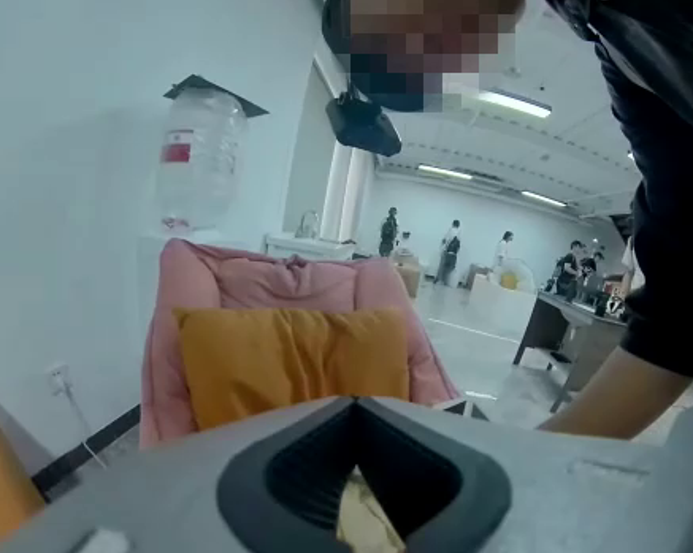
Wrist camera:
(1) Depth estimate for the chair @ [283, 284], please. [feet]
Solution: 1.8
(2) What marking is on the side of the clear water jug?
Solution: a red and white label
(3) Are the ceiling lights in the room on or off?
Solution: on
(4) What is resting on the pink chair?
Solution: a mustard-yellow pillow
